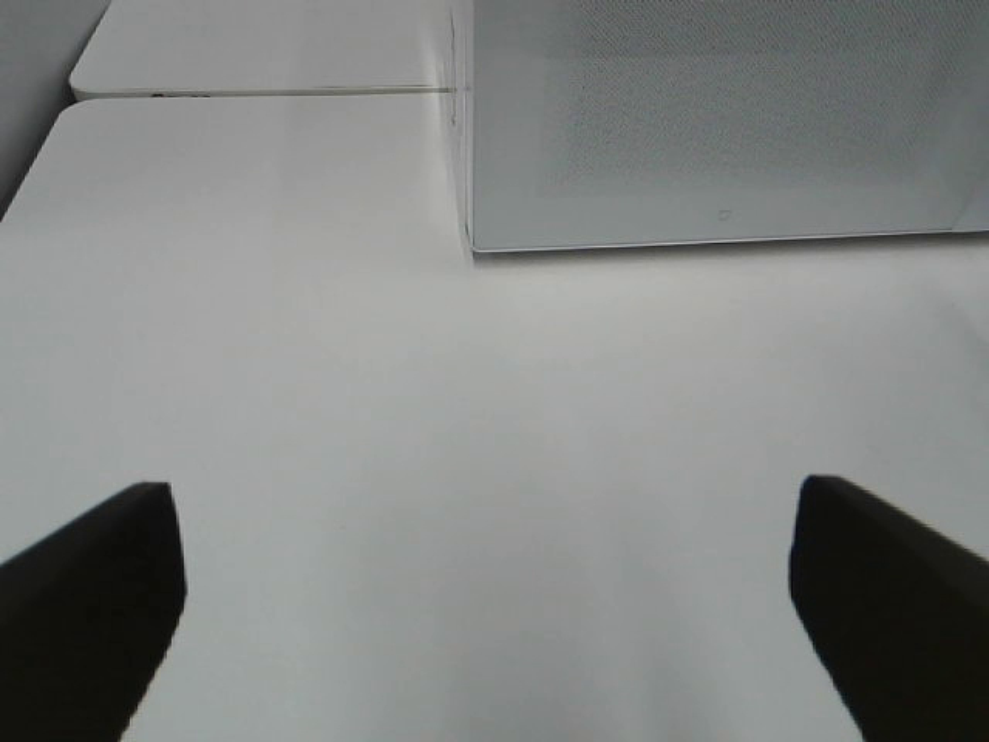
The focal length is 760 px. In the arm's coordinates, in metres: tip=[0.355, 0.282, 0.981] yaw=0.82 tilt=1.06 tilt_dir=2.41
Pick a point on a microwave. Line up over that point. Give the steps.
Microwave: pixel (615, 122)
Going straight down, the gripper lands: below the picture
Error right in the picture ≈ 0.070 m
Error up in the picture ≈ 0.314 m
Picture right, in the arm's axes = (cos(yaw), sin(yaw)) = (cos(0.82), sin(0.82)) = (0.682, 0.731)
Picture up, in the arm's axes = (-sin(yaw), cos(yaw)) = (-0.731, 0.682)
Move = error right * picture right + error up * picture up = 0.070 * (0.682, 0.731) + 0.314 * (-0.731, 0.682) = (-0.182, 0.265) m
Goal = tip + move = (0.355, 0.282) + (-0.182, 0.265) = (0.173, 0.547) m
Distance to move = sqrt((-0.182)^2 + 0.265^2) = 0.321 m
Already lined up (within 0.02 m)? 0.321 >= 0.02, so no
